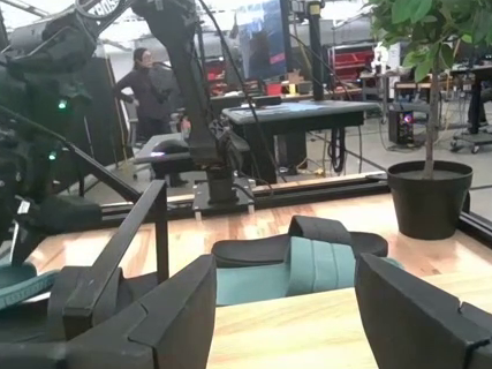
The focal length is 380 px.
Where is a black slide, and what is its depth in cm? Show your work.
Position in the image: (264, 251)
Opposite edges: (213, 245), (372, 234)
Size in the image = √((372 − 213)² + (245 − 234)²) = 159 px
Actual size ≈ 23.4 cm
Depth = focal length × actual size / size in the image = 380 × 23.4 / 159 = 55.9 cm
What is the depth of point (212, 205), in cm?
76.3
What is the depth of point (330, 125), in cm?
120.0
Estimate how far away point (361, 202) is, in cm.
74.6
